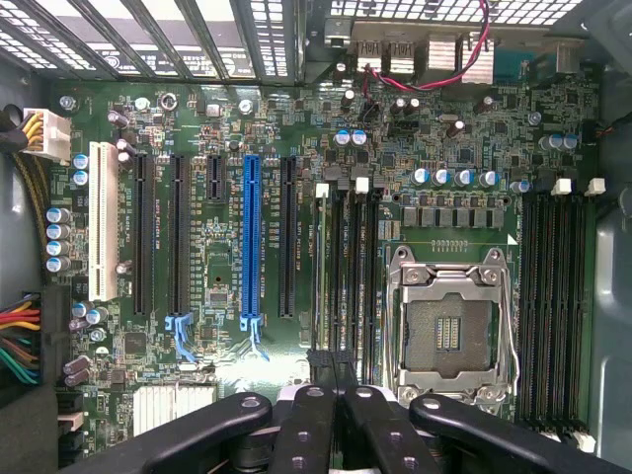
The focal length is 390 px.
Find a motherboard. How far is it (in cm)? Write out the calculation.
Position in the image: (407, 234)
Edges: (61, 268), (591, 252)
Apparent size = √((591 - 61)² + (268 - 252)²) = 530 px
Real size ≈ 31.3 cm
Distance = focal length · real size / apparent size = 390 · 31.3 / 530 = 23.0 cm
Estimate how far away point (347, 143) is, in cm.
22.0
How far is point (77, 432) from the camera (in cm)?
22.2
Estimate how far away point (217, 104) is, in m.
0.224
